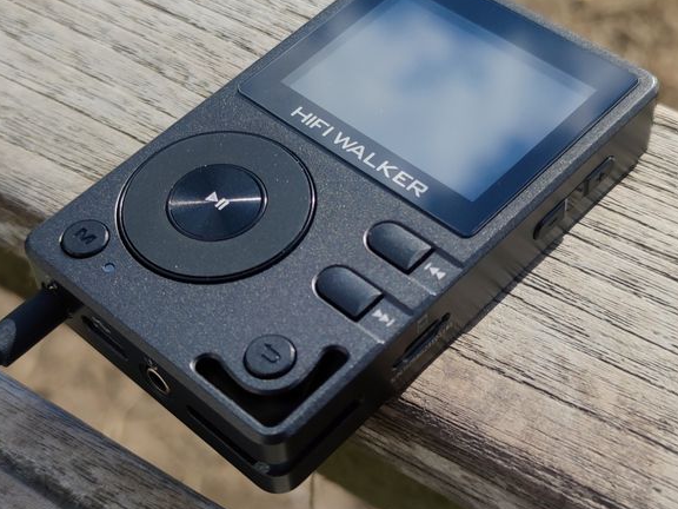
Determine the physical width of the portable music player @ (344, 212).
roughly 5.8 centimeters
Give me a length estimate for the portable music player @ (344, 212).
roughly 9.7 centimeters
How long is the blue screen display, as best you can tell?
roughly 4.6 centimeters
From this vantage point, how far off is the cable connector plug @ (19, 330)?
roughly 29.9 centimeters
